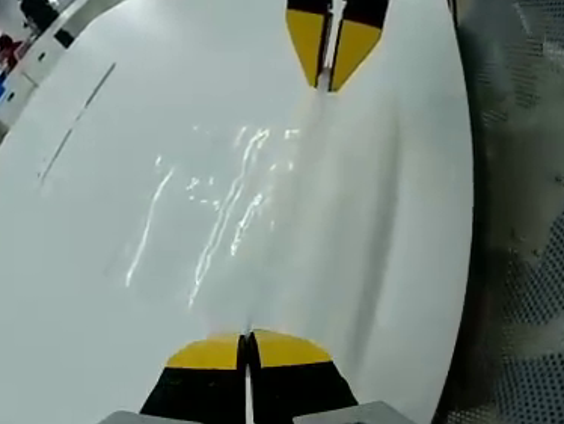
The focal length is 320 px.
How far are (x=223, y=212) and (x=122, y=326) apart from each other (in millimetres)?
134

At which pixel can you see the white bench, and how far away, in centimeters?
(50, 319), 27.5 centimeters

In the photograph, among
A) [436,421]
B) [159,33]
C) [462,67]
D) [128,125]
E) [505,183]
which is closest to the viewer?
[436,421]

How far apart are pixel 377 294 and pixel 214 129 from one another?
0.218 metres

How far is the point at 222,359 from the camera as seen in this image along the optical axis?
0.090 metres

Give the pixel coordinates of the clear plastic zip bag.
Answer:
(231,198)

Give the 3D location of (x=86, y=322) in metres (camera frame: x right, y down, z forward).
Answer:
(-0.184, 0.112, 0.255)

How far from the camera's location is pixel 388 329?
172 mm

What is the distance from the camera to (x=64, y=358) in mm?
244

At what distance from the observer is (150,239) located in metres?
0.271

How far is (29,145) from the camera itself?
55.1cm

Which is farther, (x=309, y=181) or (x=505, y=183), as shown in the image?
(x=309, y=181)

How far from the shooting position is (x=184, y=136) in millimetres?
318

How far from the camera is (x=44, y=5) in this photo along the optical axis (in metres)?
2.283

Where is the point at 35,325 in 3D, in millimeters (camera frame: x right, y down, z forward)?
(-286, 146, 280)

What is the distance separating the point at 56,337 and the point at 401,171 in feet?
1.190

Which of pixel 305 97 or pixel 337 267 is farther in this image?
pixel 305 97

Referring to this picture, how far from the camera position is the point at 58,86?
0.664 m

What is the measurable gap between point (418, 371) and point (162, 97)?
1.317 ft
